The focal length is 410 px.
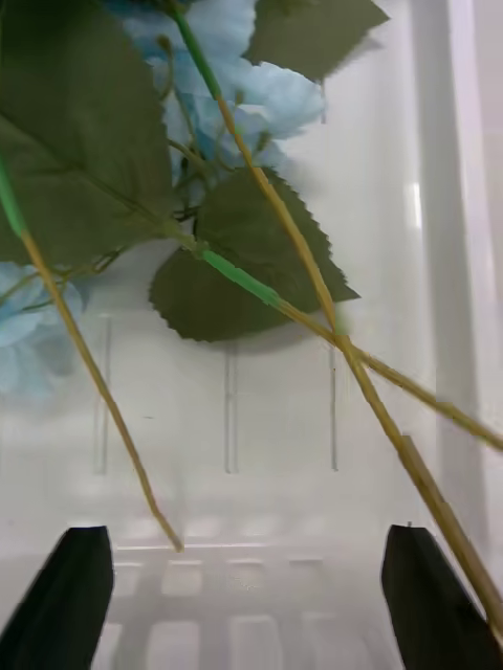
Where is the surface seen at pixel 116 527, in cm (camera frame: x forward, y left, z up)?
(18.5, 6.0, -8.7)

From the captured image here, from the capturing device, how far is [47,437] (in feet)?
0.624

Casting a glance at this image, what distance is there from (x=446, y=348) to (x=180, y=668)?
16.7 centimetres

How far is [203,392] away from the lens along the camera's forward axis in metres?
0.199

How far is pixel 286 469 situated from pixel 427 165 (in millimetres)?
172

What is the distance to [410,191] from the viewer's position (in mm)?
217

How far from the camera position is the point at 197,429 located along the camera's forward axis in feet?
0.643

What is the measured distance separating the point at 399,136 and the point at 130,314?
0.566 ft

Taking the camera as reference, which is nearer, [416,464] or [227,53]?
[227,53]

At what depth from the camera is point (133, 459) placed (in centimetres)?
19.1

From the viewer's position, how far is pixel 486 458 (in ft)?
0.567

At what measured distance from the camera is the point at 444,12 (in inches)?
8.12

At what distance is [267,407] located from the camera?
0.200m

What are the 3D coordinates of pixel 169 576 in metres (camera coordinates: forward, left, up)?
(0.171, 0.034, -0.101)

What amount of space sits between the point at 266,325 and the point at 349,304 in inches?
1.79

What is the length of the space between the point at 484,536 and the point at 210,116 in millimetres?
208

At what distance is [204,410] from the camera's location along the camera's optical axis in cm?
19.8

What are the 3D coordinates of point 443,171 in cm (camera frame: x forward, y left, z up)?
(20.3, -9.7, 8.2)

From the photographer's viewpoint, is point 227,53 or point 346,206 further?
point 346,206

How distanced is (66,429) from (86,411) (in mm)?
12

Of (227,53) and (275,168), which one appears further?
(275,168)
